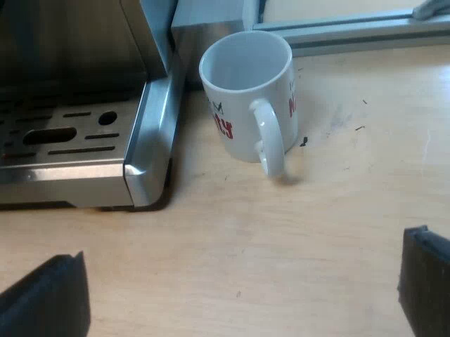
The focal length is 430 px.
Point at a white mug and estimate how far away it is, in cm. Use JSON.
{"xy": [249, 98], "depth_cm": 35.4}
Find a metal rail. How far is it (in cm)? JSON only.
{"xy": [351, 31], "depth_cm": 48.3}
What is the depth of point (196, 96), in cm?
50.2
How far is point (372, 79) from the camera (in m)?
0.467
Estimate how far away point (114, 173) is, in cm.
37.2
